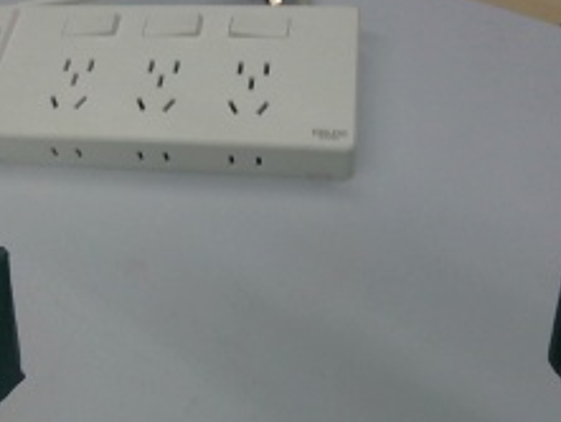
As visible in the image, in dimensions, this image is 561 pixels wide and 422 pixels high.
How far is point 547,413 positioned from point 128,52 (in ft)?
0.790

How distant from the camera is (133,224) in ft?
0.834

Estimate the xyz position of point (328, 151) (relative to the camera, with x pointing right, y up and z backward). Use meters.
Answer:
(0.020, 0.026, -0.243)

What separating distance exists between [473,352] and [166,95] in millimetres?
173

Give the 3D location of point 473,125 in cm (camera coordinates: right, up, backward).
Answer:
(9.1, 4.0, -27.3)

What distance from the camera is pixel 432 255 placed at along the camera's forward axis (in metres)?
0.243

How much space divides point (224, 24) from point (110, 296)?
145mm

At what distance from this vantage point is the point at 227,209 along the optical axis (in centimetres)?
25.6

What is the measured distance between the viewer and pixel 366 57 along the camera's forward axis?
296 mm

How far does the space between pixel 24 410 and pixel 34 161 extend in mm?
121

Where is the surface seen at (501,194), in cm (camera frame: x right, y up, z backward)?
(9.7, 0.7, -25.5)

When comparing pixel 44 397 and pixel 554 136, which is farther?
pixel 554 136

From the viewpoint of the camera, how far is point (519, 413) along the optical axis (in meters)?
0.211

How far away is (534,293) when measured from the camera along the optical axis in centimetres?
23.3

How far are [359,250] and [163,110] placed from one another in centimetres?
10.9

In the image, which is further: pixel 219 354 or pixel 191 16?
pixel 191 16

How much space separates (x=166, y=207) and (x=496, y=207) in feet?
0.488

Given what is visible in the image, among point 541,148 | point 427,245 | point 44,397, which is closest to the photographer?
point 44,397

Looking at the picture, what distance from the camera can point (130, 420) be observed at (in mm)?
213

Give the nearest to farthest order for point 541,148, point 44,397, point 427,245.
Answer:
point 44,397
point 427,245
point 541,148

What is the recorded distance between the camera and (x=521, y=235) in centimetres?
24.5

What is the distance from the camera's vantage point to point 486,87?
284mm
